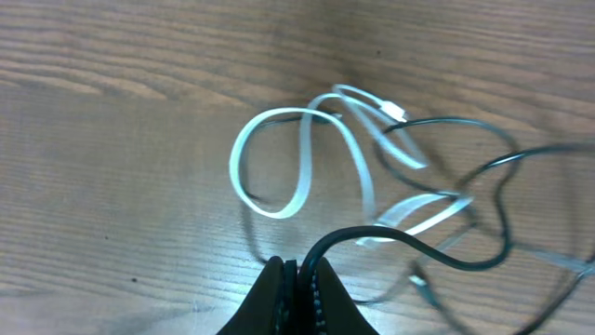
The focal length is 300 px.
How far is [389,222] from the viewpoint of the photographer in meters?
0.269

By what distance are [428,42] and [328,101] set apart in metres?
0.108

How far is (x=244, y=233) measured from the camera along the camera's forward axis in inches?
10.53

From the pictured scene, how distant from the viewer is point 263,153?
0.271 meters

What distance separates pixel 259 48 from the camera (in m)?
0.276

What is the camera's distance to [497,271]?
0.875ft

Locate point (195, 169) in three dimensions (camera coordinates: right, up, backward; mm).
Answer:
(-93, -2, -270)

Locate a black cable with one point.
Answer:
[395, 233]

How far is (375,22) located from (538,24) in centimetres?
15.3

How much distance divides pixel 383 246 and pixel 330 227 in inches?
1.96

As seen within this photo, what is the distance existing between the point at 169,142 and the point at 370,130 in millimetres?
181

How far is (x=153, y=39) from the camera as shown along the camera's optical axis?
0.276m

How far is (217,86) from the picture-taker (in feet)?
0.900

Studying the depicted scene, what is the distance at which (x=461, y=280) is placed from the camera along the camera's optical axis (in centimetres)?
26.6

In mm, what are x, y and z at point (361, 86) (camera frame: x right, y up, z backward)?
(56, 75, -275)
